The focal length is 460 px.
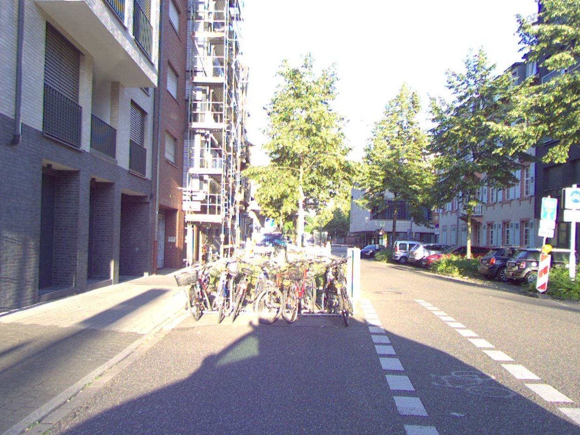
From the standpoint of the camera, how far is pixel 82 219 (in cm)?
1085

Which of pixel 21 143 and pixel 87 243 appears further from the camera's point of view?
pixel 87 243

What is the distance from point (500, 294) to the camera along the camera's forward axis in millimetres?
13413

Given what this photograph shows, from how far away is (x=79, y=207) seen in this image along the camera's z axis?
1074cm

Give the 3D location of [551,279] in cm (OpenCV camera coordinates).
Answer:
(809, 188, 1494)

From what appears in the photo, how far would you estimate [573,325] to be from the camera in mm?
8229

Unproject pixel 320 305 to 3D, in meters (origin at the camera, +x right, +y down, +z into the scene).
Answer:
(0.65, 1.87, 10.16)

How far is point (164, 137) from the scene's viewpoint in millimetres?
18177

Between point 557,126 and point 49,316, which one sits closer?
point 49,316

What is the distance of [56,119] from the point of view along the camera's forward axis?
9.85 m

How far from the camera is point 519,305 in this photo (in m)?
10.9

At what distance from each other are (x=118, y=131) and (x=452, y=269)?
17.7 meters

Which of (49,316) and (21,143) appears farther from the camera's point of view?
(21,143)

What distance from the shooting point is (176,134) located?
20.2 metres

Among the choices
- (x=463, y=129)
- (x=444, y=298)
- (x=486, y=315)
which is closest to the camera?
(x=486, y=315)

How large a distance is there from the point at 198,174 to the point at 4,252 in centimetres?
1389

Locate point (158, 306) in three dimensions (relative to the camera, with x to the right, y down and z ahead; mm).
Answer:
(-2754, 1786, 9406)

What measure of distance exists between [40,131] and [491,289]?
13.6 meters

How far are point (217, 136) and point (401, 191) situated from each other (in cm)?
2050

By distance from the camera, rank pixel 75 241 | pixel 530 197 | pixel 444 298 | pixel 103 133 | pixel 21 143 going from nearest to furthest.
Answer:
pixel 21 143, pixel 75 241, pixel 444 298, pixel 103 133, pixel 530 197

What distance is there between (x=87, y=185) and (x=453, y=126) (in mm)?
19158

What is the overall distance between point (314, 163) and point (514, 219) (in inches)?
875

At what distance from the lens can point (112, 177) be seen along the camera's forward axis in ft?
41.8
